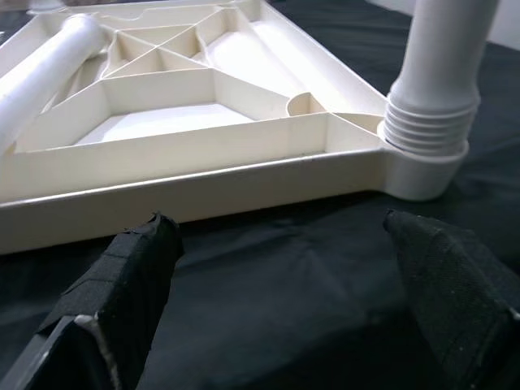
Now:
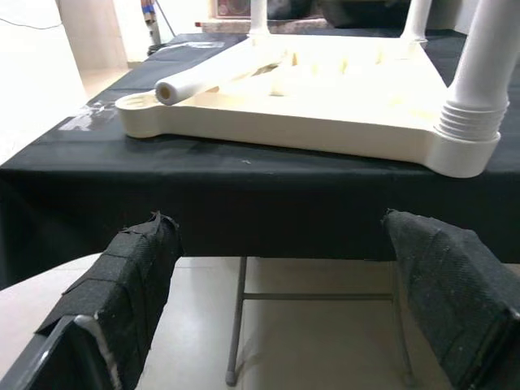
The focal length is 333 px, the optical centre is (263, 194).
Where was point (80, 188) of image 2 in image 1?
out of view
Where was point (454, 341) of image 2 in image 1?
on the gripper
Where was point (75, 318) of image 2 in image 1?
on the gripper
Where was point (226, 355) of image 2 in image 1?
out of view
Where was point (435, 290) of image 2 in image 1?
on the gripper
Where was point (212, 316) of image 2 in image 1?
out of view
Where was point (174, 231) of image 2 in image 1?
on the gripper
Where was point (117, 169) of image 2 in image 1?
out of view
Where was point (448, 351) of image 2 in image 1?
on the gripper
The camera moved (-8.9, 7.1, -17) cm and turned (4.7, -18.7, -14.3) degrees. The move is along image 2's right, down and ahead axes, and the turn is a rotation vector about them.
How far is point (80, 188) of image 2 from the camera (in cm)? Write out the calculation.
In image 1: out of view, so can't triangulate
Estimated depth ≈ 29.0 cm
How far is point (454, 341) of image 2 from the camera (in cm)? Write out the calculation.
In image 1: it moves with the camera, so can't triangulate
Estimated depth ≈ 7.2 cm
